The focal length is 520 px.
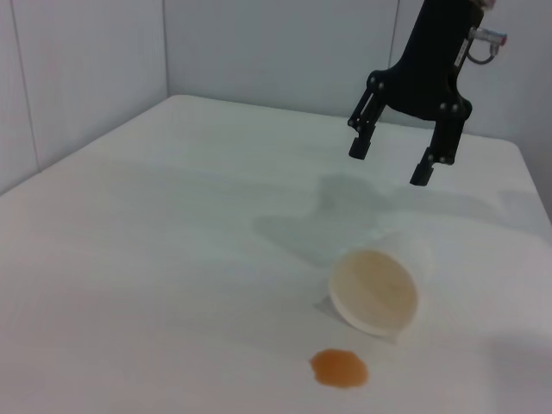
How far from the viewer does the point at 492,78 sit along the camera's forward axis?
0.793 metres

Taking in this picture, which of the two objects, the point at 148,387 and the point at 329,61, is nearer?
the point at 148,387

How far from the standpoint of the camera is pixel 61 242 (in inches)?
19.30

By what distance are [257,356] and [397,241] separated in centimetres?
22.5

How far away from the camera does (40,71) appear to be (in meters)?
0.585

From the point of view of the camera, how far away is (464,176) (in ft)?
2.316

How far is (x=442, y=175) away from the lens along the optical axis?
2.297 feet

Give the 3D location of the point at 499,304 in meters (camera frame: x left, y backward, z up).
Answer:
(-0.199, -0.461, -0.083)

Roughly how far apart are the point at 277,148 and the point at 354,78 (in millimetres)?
201

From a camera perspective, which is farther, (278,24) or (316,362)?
(278,24)

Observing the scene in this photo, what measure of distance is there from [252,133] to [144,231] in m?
0.313

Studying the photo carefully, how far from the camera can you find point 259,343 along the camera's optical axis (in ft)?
1.291

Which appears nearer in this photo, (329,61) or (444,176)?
(444,176)

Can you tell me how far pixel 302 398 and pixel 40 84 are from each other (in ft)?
1.480

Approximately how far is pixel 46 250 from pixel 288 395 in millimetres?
262

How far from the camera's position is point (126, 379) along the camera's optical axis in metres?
0.355

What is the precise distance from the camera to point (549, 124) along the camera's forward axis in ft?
2.620

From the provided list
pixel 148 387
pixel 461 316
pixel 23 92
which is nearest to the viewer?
pixel 148 387

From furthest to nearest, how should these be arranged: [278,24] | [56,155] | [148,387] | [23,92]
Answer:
[278,24] → [56,155] → [23,92] → [148,387]

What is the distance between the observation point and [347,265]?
1.539 ft

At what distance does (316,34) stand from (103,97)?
13.24 inches

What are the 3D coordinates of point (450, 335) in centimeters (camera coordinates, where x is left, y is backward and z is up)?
(-14.3, -42.1, -10.0)

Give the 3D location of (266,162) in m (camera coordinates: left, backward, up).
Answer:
(0.004, -0.694, 0.062)
